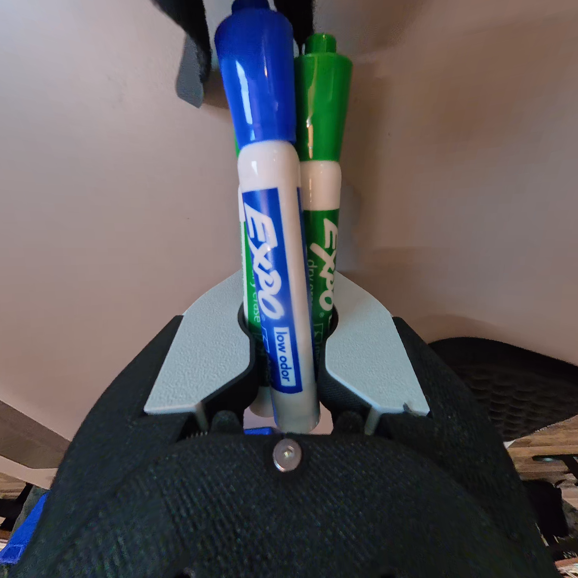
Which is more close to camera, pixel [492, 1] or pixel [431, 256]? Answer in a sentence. Pixel [492, 1] sits closer.
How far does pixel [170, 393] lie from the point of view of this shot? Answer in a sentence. I'd estimate 2.6 inches.
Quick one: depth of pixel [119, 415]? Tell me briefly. Looks like 2.4 inches.
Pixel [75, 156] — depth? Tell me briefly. About 4.4 inches.
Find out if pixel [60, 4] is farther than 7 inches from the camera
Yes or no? no
